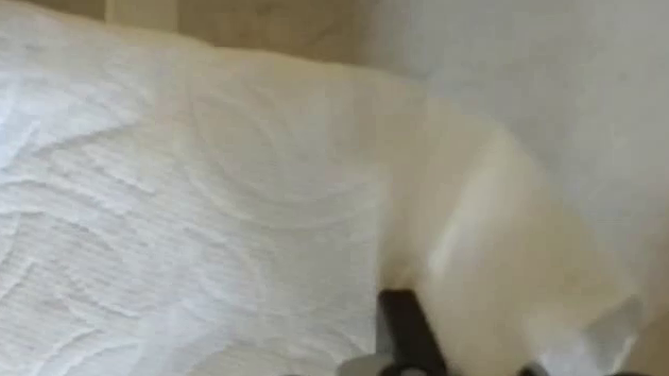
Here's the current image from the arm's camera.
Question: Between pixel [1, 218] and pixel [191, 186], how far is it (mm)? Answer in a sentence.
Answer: The distance is about 38mm.

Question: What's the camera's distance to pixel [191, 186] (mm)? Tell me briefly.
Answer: 151mm, roughly.

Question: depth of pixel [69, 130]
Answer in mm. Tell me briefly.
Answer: 147mm from the camera.

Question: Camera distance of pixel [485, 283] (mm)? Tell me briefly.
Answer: Around 152mm.

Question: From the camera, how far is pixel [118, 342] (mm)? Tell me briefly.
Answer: About 157mm from the camera.

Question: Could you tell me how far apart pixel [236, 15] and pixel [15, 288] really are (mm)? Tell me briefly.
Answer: Just about 72mm.

